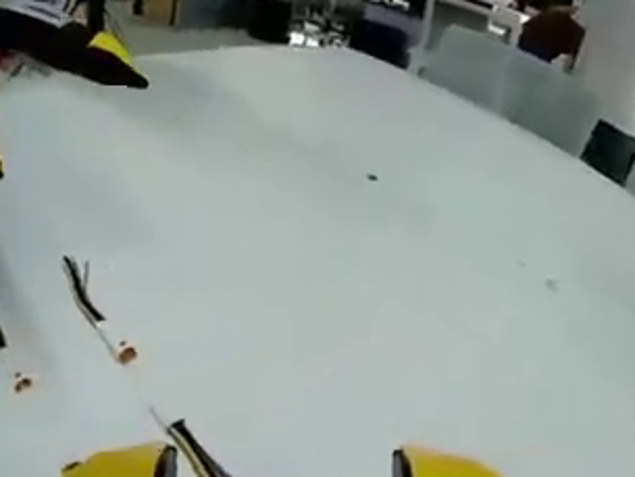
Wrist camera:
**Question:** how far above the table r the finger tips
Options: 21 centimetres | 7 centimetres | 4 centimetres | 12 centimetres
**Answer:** 7 centimetres

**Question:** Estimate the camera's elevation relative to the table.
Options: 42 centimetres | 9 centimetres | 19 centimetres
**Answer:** 19 centimetres

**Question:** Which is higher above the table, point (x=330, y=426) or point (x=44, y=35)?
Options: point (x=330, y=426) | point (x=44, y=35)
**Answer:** point (x=44, y=35)

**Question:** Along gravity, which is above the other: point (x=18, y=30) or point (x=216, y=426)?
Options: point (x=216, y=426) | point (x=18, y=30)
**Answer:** point (x=18, y=30)

